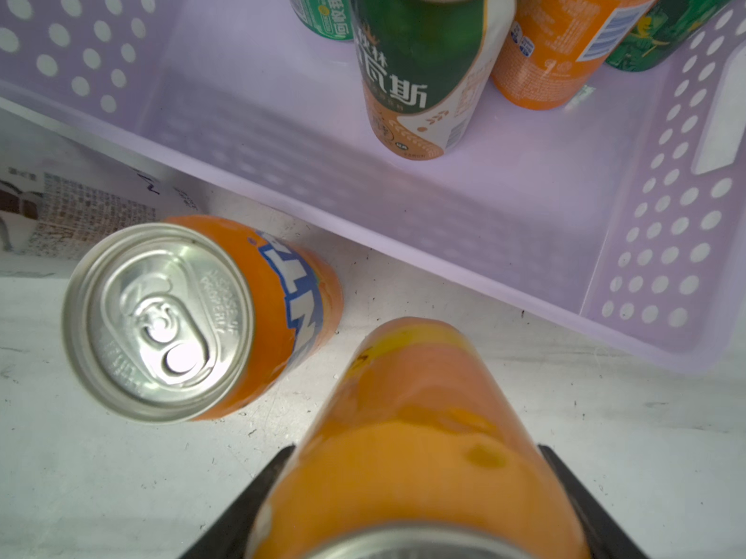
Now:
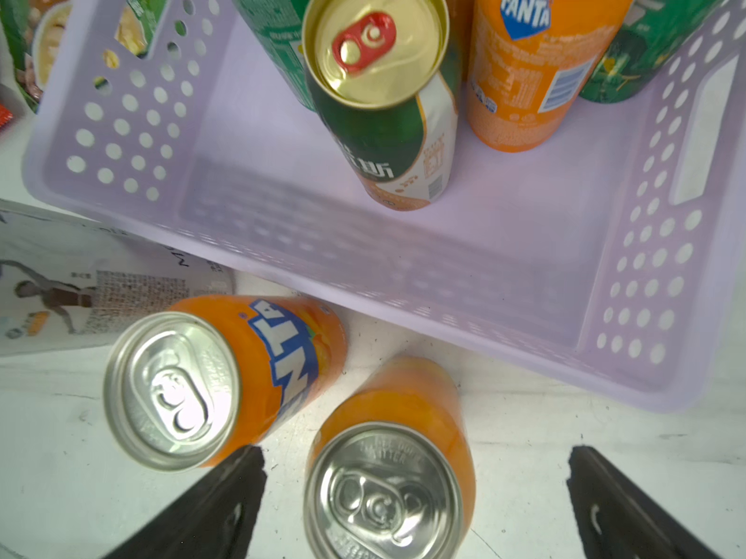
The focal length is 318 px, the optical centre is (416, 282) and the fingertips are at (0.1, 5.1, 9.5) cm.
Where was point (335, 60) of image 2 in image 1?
out of view
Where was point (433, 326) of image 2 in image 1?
[455, 270]
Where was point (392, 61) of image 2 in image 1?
out of view
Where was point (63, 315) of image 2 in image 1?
out of view
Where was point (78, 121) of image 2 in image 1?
out of view
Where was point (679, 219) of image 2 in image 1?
[704, 188]
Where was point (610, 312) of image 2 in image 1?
[619, 281]
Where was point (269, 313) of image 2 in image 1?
[277, 246]
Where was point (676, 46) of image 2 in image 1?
[707, 17]
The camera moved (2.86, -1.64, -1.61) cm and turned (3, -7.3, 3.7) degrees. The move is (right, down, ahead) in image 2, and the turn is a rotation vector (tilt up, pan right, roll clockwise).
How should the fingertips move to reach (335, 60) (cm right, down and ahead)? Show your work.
Match in image 1: out of view, so can't triangulate
Estimated depth: about 11.8 cm
Right of the camera: about -3.0 cm
Down from the camera: about -7.7 cm
From the fingertips = (right, down, depth) - fingertips = (-3.0, -7.7, 11.8) - (0.1, 5.1, 9.5) = (-3.1, -12.8, 2.3) cm
Between the fingers? no
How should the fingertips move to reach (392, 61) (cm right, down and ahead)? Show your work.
Match in image 1: out of view, so can't triangulate
Estimated depth: about 11.6 cm
Right of the camera: about -0.9 cm
Down from the camera: about -7.5 cm
From the fingertips = (right, down, depth) - fingertips = (-0.9, -7.5, 11.6) - (0.1, 5.1, 9.5) = (-1.0, -12.6, 2.1) cm
Between the fingers? no
